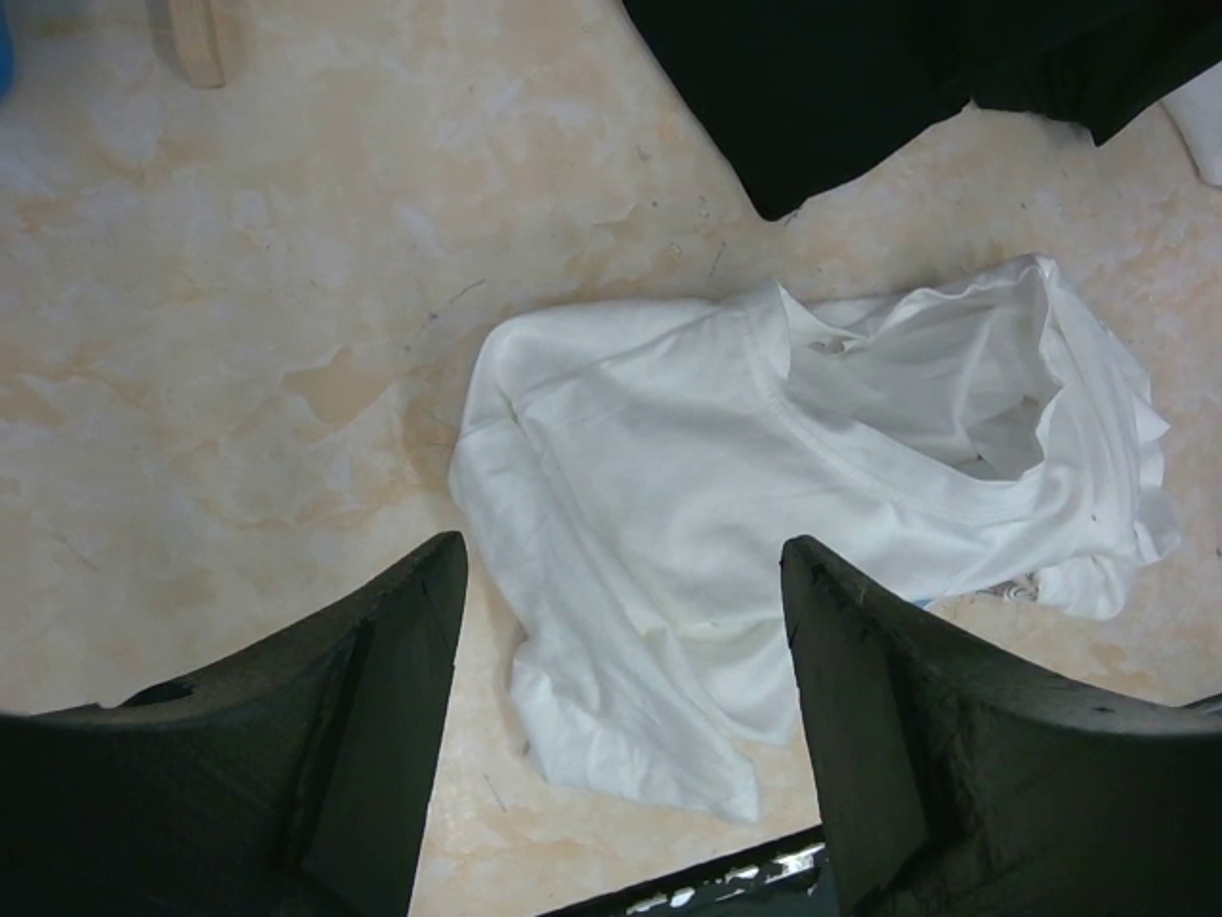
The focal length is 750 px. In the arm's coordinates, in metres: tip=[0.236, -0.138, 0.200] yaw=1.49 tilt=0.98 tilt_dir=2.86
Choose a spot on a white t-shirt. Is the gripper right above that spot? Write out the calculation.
White t-shirt: at (961, 434)
Spot straight below the gripper: (526, 540)
Error right in the image ≈ 0.191 m
Error up in the image ≈ 0.045 m
Image right, in the arm's axes = (cos(yaw), sin(yaw)) = (cos(1.49), sin(1.49)) = (0.081, 0.997)
Image up, in the arm's axes = (-sin(yaw), cos(yaw)) = (-0.997, 0.081)
Move = error right * image right + error up * image up = 0.191 * (0.081, 0.997) + 0.045 * (-0.997, 0.081) = (-0.029, 0.194) m
Target = tip + move = (0.236, -0.138) + (-0.029, 0.194) = (0.207, 0.056) m
Distance to move = sqrt((-0.029)^2 + 0.194^2) = 0.196 m
Lined up (within 0.02 m)? 0.196 >= 0.02, so no
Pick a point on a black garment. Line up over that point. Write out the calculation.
Black garment: at (808, 90)
Spot straight below the gripper: (526, 540)
Error right in the image ≈ 0.142 m
Error up in the image ≈ 0.219 m
Image right, in the arm's axes = (cos(yaw), sin(yaw)) = (cos(1.49), sin(1.49)) = (0.081, 0.997)
Image up, in the arm's axes = (-sin(yaw), cos(yaw)) = (-0.997, 0.081)
Move = error right * image right + error up * image up = 0.142 * (0.081, 0.997) + 0.219 * (-0.997, 0.081) = (-0.207, 0.159) m
Target = tip + move = (0.236, -0.138) + (-0.207, 0.159) = (0.029, 0.021) m
Distance to move = sqrt((-0.207)^2 + 0.159^2) = 0.261 m
Lined up before the move (within 0.02 m)? 0.261 >= 0.02, so no
